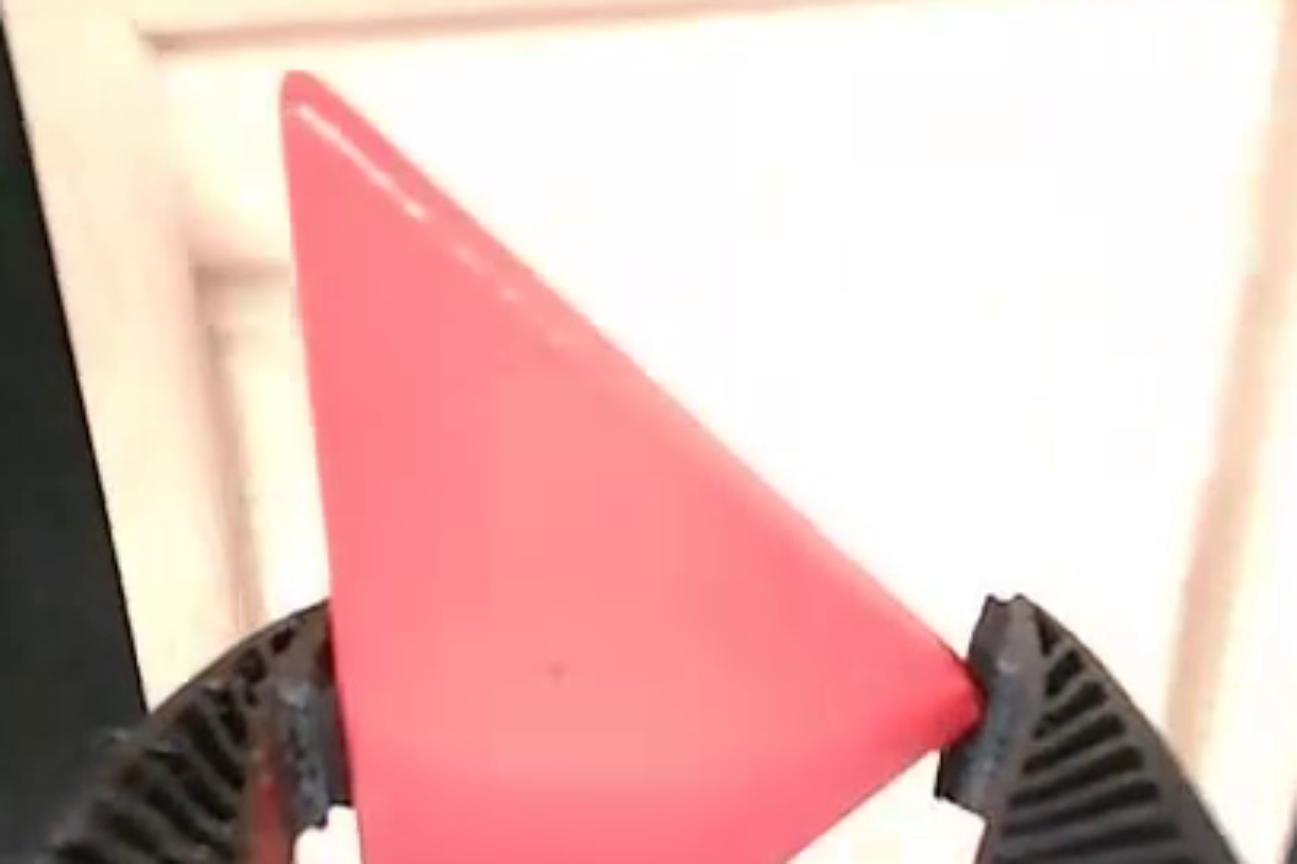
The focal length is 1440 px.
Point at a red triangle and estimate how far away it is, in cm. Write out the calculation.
Pixel: (546, 639)
Endpoints: (333, 615), (842, 557)
Span in pixels = √((842 − 333)² + (615 − 557)²) = 512 px
Physical span ≈ 3.8 cm
Distance from the camera = focal length × physical span ÷ span in pixels = 1440 × 3.8 ÷ 512 = 10.7 cm
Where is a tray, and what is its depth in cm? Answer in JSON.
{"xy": [84, 288], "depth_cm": 13.9}
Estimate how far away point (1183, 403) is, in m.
0.157
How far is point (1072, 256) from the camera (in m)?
0.148
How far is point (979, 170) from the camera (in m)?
0.144
